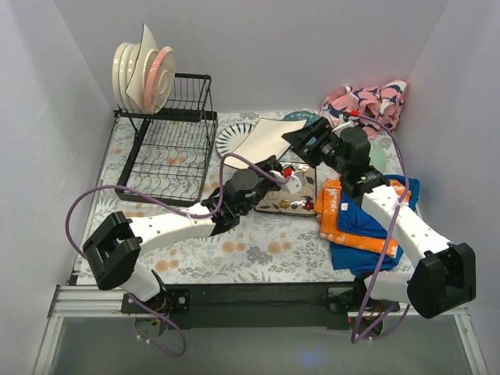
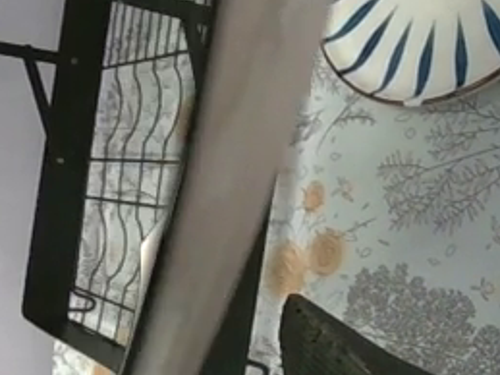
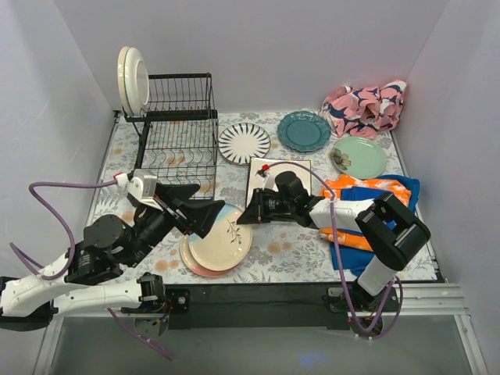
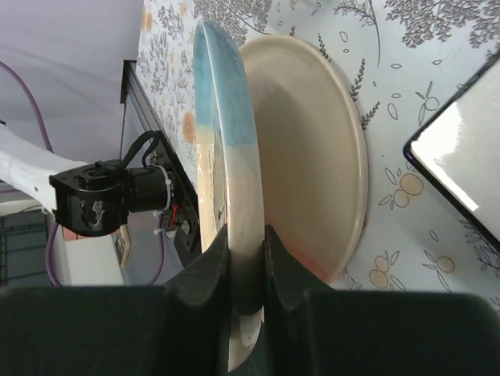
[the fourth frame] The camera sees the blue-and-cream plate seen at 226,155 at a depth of 11.5 cm.
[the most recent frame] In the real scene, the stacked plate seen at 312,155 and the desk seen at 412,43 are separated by 8.7 cm, point to point.
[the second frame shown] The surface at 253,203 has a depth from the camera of 13.9 cm.
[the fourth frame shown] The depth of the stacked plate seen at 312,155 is 21.6 cm.
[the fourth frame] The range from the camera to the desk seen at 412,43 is 15.9 cm.
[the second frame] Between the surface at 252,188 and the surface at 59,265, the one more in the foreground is the surface at 252,188.
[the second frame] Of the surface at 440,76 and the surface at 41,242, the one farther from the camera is the surface at 41,242.
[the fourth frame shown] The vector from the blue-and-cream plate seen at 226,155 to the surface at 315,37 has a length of 14.3 cm.
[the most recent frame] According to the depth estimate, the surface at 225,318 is 8.6 cm from the camera.
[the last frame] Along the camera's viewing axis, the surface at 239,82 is 12.4 cm out.
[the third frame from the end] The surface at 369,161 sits 47.4 cm from the camera.
